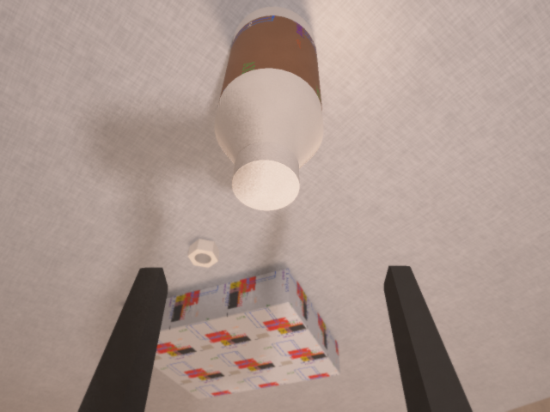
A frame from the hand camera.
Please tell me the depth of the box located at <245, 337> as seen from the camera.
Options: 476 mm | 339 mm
476 mm
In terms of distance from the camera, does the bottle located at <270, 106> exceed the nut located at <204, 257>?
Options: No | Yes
No
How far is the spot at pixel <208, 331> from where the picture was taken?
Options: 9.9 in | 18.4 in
18.4 in
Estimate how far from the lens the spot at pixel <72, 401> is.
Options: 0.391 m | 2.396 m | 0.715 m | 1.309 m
0.715 m
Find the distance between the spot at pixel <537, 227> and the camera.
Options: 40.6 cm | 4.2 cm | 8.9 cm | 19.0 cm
40.6 cm
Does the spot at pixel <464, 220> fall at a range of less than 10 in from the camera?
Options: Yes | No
No
